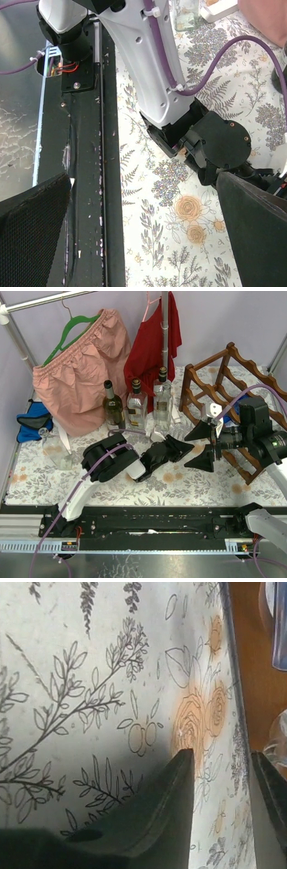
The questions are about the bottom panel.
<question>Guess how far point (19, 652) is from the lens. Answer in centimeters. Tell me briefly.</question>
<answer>The photo places point (19, 652) at a depth of 8.2 centimetres.</answer>
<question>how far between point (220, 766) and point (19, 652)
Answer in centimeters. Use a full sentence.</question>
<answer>The actual distance between point (220, 766) and point (19, 652) is close to 15.6 centimetres.</answer>
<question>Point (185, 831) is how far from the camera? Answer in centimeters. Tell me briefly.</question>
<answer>The camera's distance to point (185, 831) comes out to 13.8 centimetres.</answer>
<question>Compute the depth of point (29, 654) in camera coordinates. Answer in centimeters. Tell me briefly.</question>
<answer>The depth of point (29, 654) is 8.4 centimetres.</answer>
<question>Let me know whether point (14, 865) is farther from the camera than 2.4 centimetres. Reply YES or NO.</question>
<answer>YES</answer>
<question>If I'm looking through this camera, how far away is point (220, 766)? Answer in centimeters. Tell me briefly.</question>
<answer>The scene depth at point (220, 766) is 21.8 centimetres.</answer>
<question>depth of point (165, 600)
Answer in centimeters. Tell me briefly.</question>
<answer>Point (165, 600) lies at roughly 13.7 centimetres from the camera.</answer>
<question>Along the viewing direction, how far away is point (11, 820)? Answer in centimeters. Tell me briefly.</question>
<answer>The camera is separated from point (11, 820) by 8.5 centimetres.</answer>
